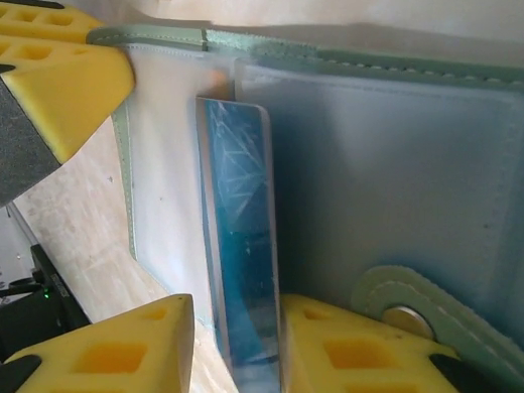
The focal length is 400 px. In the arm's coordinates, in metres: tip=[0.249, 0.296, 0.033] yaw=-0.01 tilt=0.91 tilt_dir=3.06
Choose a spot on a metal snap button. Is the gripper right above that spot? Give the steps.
Metal snap button: at (407, 319)
Where the gripper would land: (236, 313)
Offset right in the image ≈ 0.033 m
Offset up in the image ≈ 0.013 m
Image right, in the arm's axes = (cos(yaw), sin(yaw)) = (cos(-0.01), sin(-0.01)) = (1.000, -0.010)
Image up, in the arm's axes = (-sin(yaw), cos(yaw)) = (0.010, 1.000)
Move = offset right × image right + offset up × image up = 0.033 × (1.000, -0.010) + 0.013 × (0.010, 1.000) = (0.033, 0.013) m
Goal = tip + move = (0.249, 0.296) + (0.033, 0.013) = (0.282, 0.309) m
Distance to move = √(0.033² + 0.013²) = 0.035 m
Lined up (within 0.02 m)? 0.035 ≥ 0.02, so no
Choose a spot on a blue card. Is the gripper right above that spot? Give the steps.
Blue card: at (239, 219)
Where the gripper would land: (236, 313)
Offset right in the image ≈ -0.001 m
Offset up in the image ≈ 0.024 m
Image right, in the arm's axes = (cos(yaw), sin(yaw)) = (cos(-0.01), sin(-0.01)) = (1.000, -0.010)
Image up, in the arm's axes = (-sin(yaw), cos(yaw)) = (0.010, 1.000)
Move = offset right × image right + offset up × image up = -0.001 × (1.000, -0.010) + 0.024 × (0.010, 1.000) = (-0.001, 0.024) m
Goal = tip + move = (0.249, 0.296) + (-0.001, 0.024) = (0.248, 0.320) m
Distance to move = √((-0.001)² + 0.024²) = 0.024 m
Lined up (within 0.02 m)? 0.024 ≥ 0.02, so no
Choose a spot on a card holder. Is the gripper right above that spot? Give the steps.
Card holder: at (396, 149)
Where the gripper would land: (236, 313)
Offset right in the image ≈ 0.022 m
Offset up in the image ≈ 0.042 m
Image right, in the arm's axes = (cos(yaw), sin(yaw)) = (cos(-0.01), sin(-0.01)) = (1.000, -0.010)
Image up, in the arm's axes = (-sin(yaw), cos(yaw)) = (0.010, 1.000)
Move = offset right × image right + offset up × image up = 0.022 × (1.000, -0.010) + 0.042 × (0.010, 1.000) = (0.022, 0.042) m
Goal = tip + move = (0.249, 0.296) + (0.022, 0.042) = (0.271, 0.338) m
Distance to move = √(0.022² + 0.042²) = 0.047 m
Lined up (within 0.02 m)? 0.047 ≥ 0.02, so no
